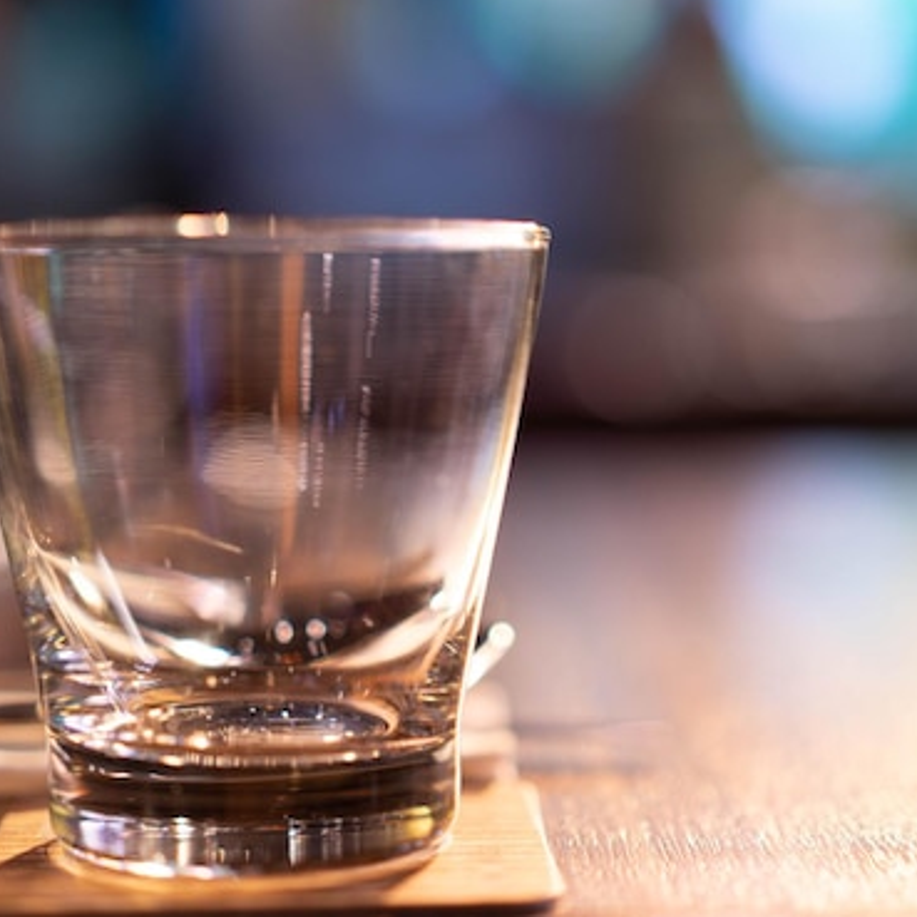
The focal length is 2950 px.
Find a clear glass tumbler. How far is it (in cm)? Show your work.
Location: (249, 518)
Edge pixels: (239, 219), (259, 875)
Size in the image = √((259 − 239)² + (875 − 219)²) = 656 px
Actual size ≈ 9.4 cm
Distance = focal length × actual size / size in the image = 2950 × 9.4 / 656 = 42.3 cm
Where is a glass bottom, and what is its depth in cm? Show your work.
Location: (252, 816)
Edge pixels: (53, 816), (451, 821)
Size in the image = √((451 − 53)² + (821 − 816)²) = 398 px
Actual size ≈ 5.7 cm
Distance = focal length × actual size / size in the image = 2950 × 5.7 / 398 = 42.2 cm
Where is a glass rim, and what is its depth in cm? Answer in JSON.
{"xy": [247, 232], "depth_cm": 42.6}
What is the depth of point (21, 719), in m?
0.51
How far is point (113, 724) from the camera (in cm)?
42.9
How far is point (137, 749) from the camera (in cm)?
42.4
